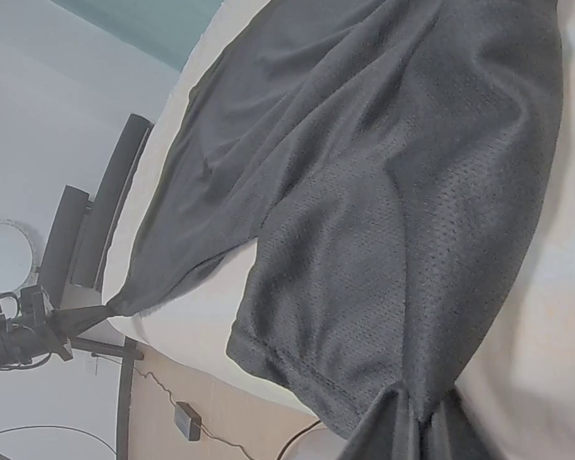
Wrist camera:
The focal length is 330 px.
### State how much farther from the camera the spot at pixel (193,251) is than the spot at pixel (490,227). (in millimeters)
199 millimeters

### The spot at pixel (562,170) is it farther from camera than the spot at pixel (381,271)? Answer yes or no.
no

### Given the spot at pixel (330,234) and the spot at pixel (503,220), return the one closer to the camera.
the spot at pixel (503,220)

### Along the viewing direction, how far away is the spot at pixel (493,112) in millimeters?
76 millimeters

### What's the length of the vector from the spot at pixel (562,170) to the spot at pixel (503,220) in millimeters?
24 millimeters

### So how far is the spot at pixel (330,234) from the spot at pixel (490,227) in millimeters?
66 millimeters

